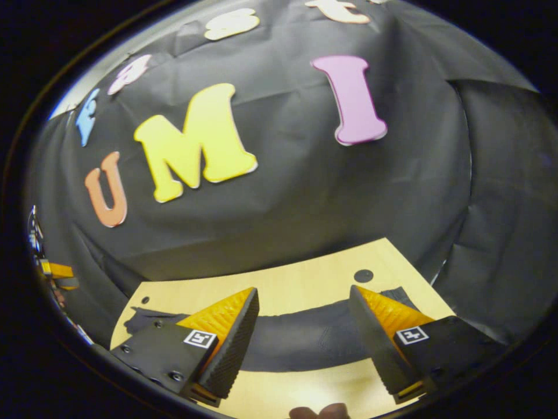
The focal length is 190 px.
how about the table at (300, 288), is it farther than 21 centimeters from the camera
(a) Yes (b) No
(a)
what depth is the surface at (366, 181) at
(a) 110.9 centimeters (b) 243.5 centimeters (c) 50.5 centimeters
(c)
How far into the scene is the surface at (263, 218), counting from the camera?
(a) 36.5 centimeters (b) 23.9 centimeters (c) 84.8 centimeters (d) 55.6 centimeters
(d)
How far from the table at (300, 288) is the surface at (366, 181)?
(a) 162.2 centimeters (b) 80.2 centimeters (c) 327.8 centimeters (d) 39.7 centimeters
(d)
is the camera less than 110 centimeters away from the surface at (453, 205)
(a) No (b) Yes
(b)
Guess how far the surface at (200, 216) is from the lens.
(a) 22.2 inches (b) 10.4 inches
(a)
